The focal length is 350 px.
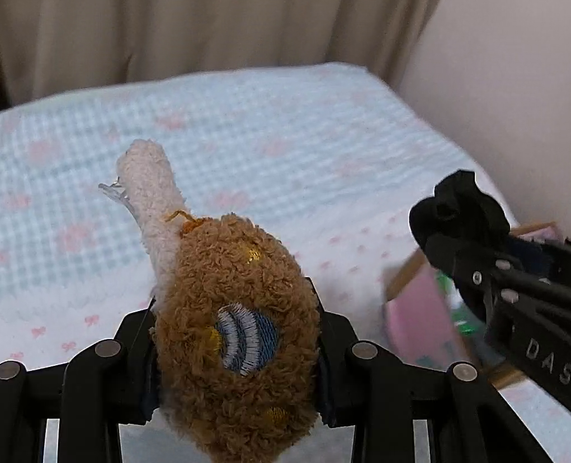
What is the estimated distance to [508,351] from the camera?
13.4 centimetres

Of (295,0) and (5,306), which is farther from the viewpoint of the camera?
(295,0)

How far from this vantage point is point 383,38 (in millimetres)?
850

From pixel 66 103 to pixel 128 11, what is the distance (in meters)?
0.242

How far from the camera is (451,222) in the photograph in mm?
183

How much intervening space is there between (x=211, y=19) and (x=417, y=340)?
68.8cm

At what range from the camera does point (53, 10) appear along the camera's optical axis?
38.9 cm

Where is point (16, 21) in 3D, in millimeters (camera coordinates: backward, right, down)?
(-401, -490, -389)

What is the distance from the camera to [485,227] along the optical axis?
0.174 meters

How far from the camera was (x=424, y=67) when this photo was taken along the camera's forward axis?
86.2 centimetres

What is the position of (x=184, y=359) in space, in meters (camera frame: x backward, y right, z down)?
(-0.078, -0.024, 0.032)

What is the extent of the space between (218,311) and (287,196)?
41.5 centimetres

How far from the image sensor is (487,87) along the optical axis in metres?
0.714

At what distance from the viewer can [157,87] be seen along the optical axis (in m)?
0.530

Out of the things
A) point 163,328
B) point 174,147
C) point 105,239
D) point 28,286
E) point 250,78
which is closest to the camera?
point 163,328

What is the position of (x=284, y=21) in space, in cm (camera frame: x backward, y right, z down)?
(-68.2, 1.1, -47.6)

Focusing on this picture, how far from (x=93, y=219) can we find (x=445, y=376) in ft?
1.378

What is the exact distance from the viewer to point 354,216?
1.630 feet

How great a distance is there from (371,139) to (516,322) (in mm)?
529

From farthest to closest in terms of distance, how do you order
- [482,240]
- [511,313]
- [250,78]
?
1. [250,78]
2. [482,240]
3. [511,313]

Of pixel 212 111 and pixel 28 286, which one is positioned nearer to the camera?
pixel 28 286

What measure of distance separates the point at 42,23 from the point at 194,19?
31.4cm

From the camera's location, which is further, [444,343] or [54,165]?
[54,165]
